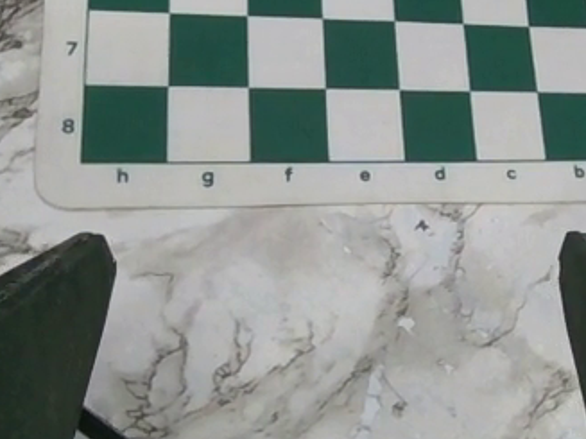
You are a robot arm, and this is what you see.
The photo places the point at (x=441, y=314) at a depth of 36.2 cm.
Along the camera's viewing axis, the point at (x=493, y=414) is 35.7 cm out.
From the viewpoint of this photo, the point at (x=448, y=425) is 35.3 cm away.
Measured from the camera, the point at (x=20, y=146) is 35.3 cm away.
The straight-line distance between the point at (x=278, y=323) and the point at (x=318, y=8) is 15.5 cm.
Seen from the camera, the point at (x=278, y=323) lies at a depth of 35.2 cm.
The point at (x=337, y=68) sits 37.7 cm from the camera.
